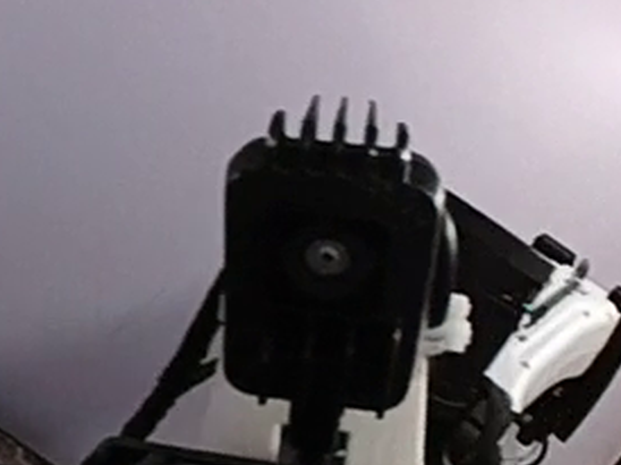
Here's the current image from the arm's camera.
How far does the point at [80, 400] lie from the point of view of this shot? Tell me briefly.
0.810 m.
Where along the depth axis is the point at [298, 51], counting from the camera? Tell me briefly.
Somewhere near 0.768 m.
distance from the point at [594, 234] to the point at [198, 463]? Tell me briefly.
Somewhere around 0.701 m.
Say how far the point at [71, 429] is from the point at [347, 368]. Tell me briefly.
I get 0.750 m.
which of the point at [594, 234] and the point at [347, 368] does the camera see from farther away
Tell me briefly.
The point at [594, 234] is farther.
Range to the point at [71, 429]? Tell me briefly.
I'd estimate 0.815 m.
